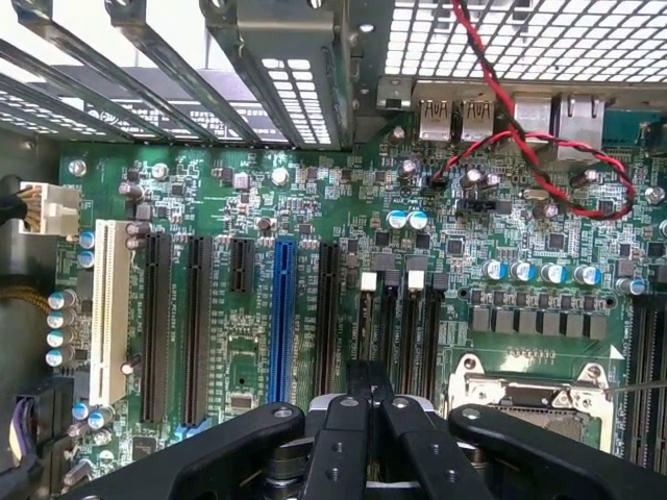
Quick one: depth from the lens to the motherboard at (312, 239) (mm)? roughly 194mm
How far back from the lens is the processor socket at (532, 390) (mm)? roughly 189mm
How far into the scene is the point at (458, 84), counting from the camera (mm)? roughly 155mm
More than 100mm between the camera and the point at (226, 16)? no
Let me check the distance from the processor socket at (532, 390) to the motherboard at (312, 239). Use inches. roughly 4.9in
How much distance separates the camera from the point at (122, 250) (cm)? roughly 19.0cm
